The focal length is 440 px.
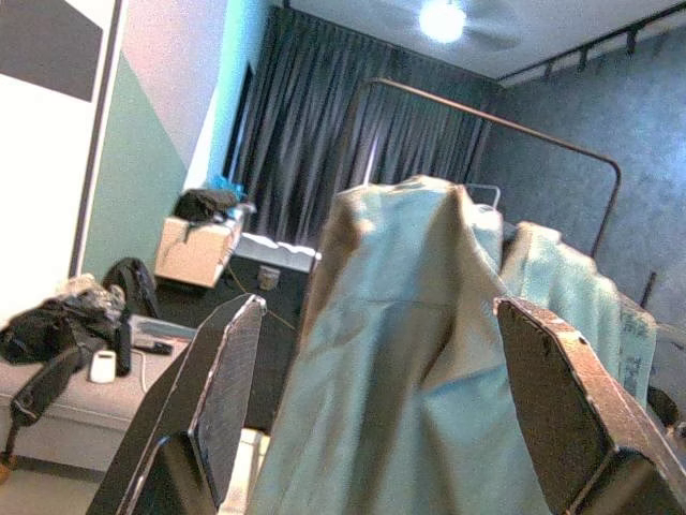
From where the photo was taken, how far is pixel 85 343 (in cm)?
96.5

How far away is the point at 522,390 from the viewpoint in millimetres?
96

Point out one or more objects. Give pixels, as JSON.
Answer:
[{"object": "garment", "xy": [398, 397]}]

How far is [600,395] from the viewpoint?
72 mm

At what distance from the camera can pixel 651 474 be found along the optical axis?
0.218ft

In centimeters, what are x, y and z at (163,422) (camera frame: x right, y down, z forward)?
(-2.8, 2.6, 6.7)

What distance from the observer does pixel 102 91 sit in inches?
47.35

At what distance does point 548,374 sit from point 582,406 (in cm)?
1.2

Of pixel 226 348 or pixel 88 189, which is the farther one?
pixel 88 189

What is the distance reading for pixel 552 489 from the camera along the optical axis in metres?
0.079

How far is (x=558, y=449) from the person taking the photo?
78mm

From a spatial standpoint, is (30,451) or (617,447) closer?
(617,447)

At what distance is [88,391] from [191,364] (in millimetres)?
1011

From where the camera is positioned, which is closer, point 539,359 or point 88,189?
point 539,359

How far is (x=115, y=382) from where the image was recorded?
94.8 cm

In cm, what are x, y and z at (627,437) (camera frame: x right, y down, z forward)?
(4.4, 2.8, 6.6)

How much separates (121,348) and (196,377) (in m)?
1.107
